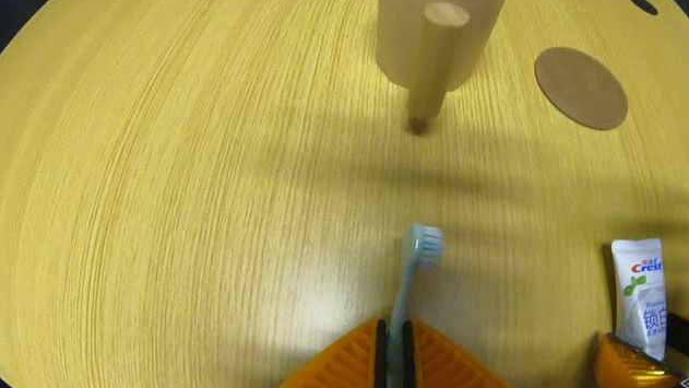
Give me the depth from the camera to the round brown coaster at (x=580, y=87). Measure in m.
0.243m.
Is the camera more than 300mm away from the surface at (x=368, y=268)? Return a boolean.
False
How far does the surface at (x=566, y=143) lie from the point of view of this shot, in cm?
21.7cm.
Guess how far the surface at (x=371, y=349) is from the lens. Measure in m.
0.125m.
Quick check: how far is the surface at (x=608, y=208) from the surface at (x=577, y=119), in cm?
8.6cm.
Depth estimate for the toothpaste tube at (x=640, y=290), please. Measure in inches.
5.8in.
